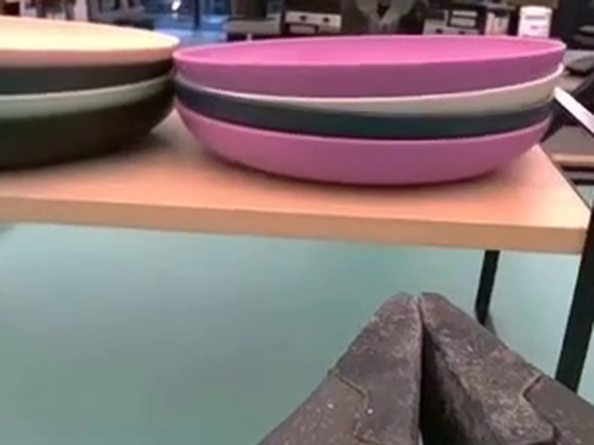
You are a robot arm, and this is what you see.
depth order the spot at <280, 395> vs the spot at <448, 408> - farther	spot at <280, 395>
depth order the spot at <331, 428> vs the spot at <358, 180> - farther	spot at <358, 180>
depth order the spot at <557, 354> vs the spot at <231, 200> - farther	spot at <557, 354>
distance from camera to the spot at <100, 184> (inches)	10.9
